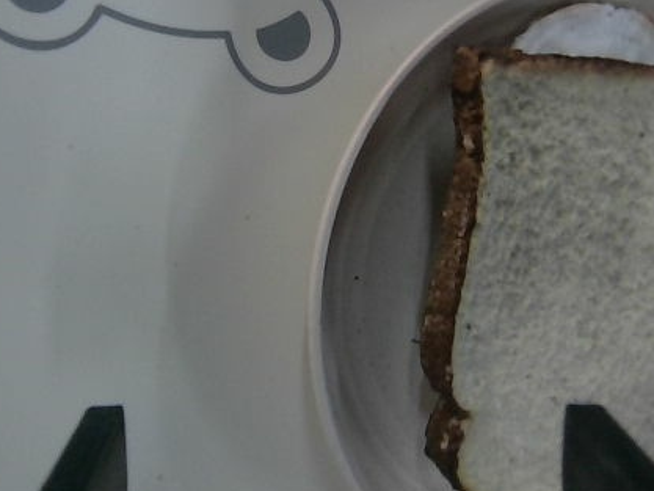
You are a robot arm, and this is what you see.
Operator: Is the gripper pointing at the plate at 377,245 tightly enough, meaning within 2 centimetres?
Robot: No.
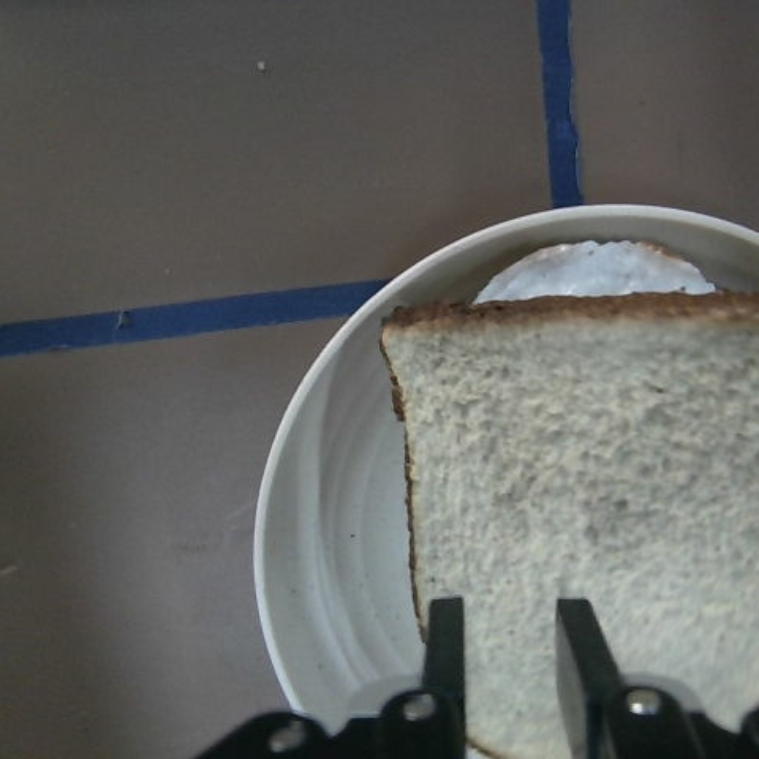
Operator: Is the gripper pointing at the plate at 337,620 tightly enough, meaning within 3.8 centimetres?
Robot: No.
